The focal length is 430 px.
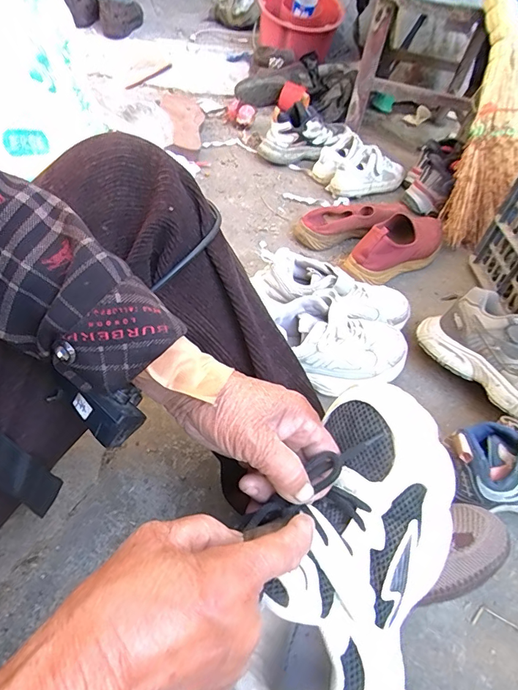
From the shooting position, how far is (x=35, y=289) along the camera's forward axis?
0.242 m

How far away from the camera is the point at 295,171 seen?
0.983 metres

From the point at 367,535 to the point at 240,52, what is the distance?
153.4 cm

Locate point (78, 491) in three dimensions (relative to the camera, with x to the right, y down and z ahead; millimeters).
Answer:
(-184, 150, 419)

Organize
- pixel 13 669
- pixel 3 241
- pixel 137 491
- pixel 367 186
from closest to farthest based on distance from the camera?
pixel 13 669
pixel 3 241
pixel 137 491
pixel 367 186

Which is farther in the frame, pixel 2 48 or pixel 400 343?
pixel 2 48

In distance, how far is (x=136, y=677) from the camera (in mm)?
151

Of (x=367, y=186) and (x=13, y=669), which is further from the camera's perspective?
(x=367, y=186)

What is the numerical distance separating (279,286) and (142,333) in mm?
376

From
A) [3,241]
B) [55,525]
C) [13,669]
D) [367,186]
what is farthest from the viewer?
[367,186]

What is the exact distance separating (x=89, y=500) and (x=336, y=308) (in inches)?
14.26

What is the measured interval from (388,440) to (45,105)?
1.476 meters

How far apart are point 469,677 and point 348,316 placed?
38.1cm

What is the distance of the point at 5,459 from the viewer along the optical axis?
27.3 centimetres

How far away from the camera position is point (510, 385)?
20.58 inches

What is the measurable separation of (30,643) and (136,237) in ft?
0.841

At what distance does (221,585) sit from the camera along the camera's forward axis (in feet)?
0.539

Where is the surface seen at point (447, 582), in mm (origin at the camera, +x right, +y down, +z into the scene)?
(162, 206, 370)

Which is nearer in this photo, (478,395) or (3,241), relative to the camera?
(3,241)

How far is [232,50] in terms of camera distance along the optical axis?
138.0 centimetres

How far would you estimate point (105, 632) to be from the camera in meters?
0.153

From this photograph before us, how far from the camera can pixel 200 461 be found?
47.5 centimetres

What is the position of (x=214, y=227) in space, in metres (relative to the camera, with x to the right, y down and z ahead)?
(-0.038, -0.098, 0.363)
